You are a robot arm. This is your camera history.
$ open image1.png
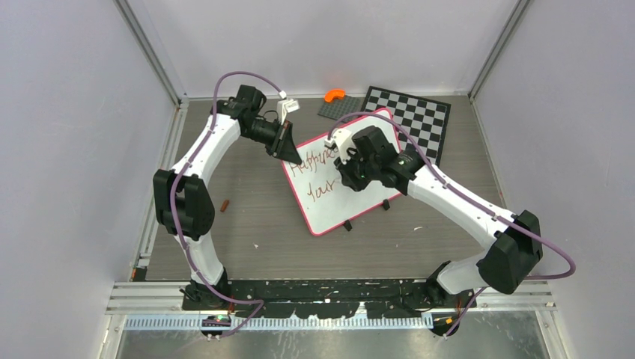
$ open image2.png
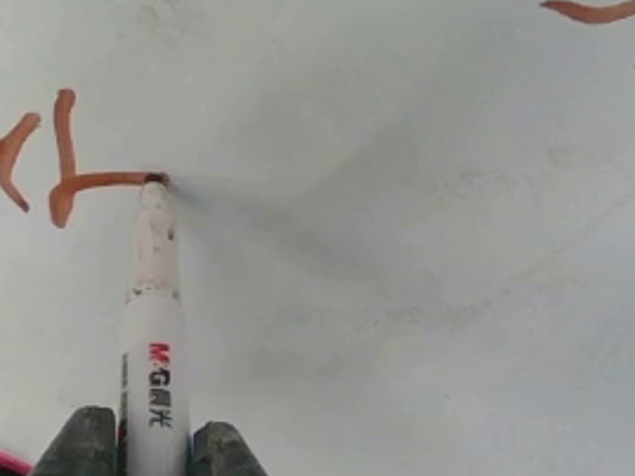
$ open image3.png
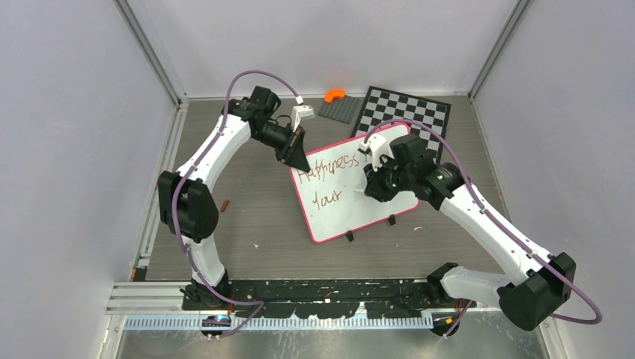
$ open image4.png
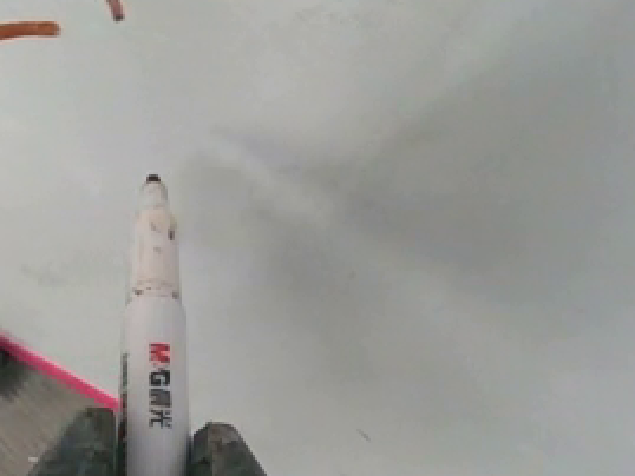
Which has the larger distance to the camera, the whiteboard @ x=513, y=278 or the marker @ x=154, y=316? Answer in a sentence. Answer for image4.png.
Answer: Of the whiteboard @ x=513, y=278 and the marker @ x=154, y=316, the one sitting further away is the whiteboard.
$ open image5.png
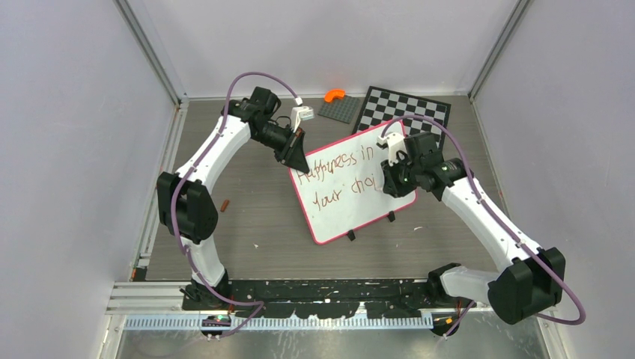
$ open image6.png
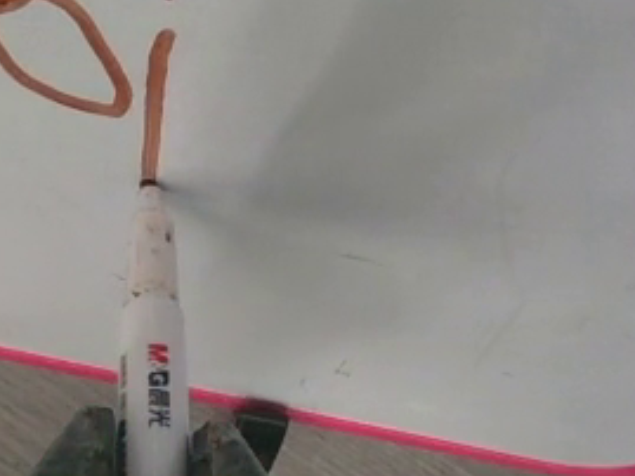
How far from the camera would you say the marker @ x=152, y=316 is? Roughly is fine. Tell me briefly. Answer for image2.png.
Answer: The distance between the lens and the marker @ x=152, y=316 is 0.15m.
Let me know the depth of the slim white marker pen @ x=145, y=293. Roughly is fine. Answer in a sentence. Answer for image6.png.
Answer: The z-distance from the camera to the slim white marker pen @ x=145, y=293 is 0.15m.
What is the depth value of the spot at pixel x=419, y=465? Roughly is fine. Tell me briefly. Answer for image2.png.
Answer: The spot at pixel x=419, y=465 sits 0.23m from the camera.
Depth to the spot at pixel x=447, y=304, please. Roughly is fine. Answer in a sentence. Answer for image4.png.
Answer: Measured from the camera, the spot at pixel x=447, y=304 is 0.21m away.
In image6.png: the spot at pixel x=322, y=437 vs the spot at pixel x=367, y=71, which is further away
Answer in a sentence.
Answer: Looking at the spot at pixel x=322, y=437 and the spot at pixel x=367, y=71, the one further back is the spot at pixel x=322, y=437.
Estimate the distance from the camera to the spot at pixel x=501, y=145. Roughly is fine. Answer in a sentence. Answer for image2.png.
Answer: As far as I can tell, the spot at pixel x=501, y=145 is 0.17m from the camera.
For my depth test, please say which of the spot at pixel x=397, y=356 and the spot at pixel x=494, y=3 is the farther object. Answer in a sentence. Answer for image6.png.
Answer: Out of the spot at pixel x=397, y=356 and the spot at pixel x=494, y=3, the one further from the camera is the spot at pixel x=397, y=356.
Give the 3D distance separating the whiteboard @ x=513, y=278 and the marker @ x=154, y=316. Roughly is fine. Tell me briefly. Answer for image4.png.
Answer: From the whiteboard @ x=513, y=278 to the marker @ x=154, y=316 it is 0.08m.
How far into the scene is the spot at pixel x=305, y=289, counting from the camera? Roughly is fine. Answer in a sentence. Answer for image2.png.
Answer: The distance from the camera to the spot at pixel x=305, y=289 is 0.20m.
